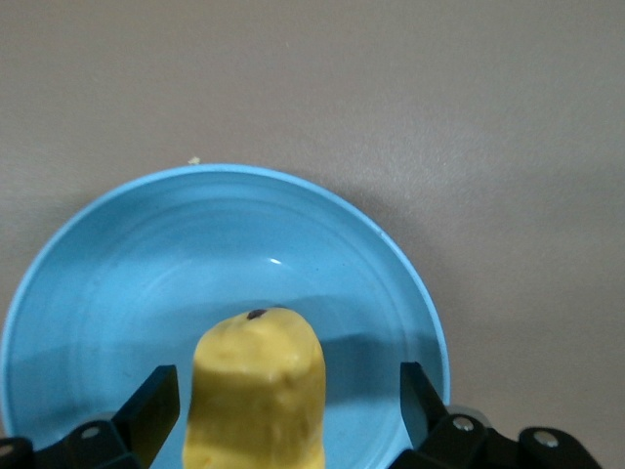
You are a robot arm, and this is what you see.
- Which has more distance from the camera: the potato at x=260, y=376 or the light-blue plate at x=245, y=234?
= light-blue plate
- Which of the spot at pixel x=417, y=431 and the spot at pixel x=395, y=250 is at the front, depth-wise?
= spot at pixel x=417, y=431
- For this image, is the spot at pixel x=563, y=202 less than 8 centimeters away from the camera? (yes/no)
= no
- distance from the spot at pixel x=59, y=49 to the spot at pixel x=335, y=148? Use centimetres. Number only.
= 13.8
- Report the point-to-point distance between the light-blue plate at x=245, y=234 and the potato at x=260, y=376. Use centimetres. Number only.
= 6.6
